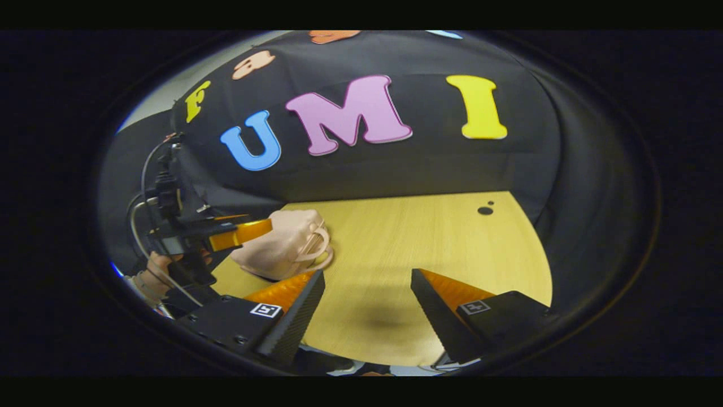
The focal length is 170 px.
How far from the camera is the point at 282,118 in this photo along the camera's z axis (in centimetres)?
45.3

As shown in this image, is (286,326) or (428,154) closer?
(286,326)

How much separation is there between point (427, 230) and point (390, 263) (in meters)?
0.163

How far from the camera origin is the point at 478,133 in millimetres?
361

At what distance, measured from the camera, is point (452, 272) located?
0.340 meters

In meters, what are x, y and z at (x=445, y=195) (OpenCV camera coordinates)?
(0.323, -0.096, 0.601)

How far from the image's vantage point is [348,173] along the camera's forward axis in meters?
0.634

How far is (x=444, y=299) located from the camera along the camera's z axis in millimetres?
87

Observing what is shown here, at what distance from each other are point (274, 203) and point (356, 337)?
86.0cm

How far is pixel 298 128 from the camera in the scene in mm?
486

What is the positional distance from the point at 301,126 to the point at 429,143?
0.429 meters

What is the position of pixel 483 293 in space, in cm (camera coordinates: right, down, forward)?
(8.4, 6.0, 8.0)

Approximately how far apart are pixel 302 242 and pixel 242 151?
565 millimetres

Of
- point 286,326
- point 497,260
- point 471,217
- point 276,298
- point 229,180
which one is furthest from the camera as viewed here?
point 229,180

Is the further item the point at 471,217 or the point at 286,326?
the point at 471,217

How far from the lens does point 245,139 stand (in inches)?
20.24

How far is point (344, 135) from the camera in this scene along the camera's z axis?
49.5cm

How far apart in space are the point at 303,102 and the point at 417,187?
546 millimetres

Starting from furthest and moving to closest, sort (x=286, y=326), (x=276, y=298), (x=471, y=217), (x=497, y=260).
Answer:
(x=471, y=217) → (x=497, y=260) → (x=276, y=298) → (x=286, y=326)

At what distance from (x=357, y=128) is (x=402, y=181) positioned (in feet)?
0.908

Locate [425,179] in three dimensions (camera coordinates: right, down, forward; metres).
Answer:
(0.232, -0.156, 0.580)

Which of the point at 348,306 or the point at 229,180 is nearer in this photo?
the point at 348,306

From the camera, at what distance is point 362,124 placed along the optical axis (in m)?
0.454
